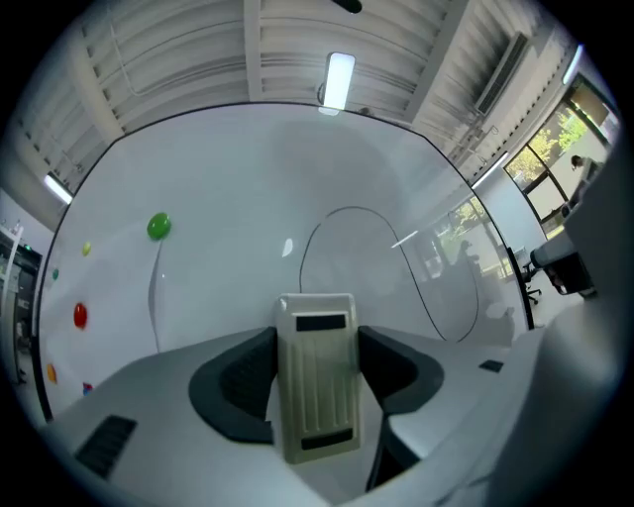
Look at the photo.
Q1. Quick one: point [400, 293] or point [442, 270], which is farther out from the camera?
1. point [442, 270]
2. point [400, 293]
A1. 1

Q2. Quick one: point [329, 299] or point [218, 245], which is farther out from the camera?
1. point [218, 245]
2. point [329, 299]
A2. 1

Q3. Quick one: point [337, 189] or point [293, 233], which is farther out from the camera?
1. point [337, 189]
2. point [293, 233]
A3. 1

